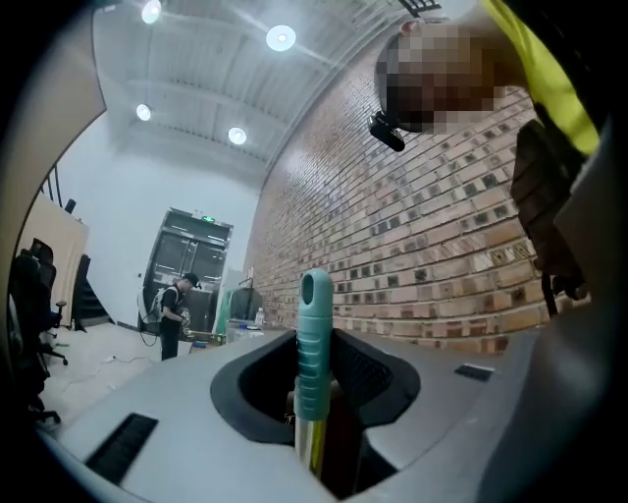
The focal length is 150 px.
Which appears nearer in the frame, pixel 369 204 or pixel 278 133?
pixel 369 204

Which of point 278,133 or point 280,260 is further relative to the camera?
point 278,133

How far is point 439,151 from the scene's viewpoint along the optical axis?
436mm

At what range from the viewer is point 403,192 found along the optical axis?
56.5 centimetres

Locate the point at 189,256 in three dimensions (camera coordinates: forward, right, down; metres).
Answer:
(3.179, -3.241, 0.141)

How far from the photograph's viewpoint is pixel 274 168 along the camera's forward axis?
372.9 cm

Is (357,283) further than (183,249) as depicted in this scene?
No

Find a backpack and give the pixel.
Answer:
[157, 304]

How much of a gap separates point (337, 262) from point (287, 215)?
3.590 ft

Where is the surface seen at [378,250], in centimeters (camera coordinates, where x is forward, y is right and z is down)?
(62.6, 28.2, -0.6)

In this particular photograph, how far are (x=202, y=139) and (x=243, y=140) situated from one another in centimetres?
199.2

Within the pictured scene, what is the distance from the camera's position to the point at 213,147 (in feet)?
12.451

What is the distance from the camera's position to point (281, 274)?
1459mm

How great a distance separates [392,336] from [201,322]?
423.2cm

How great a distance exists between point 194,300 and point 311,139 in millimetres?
4232

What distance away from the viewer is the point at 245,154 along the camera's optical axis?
4441 mm

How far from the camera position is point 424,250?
46.1 cm

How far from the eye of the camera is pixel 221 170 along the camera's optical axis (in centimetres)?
388.4
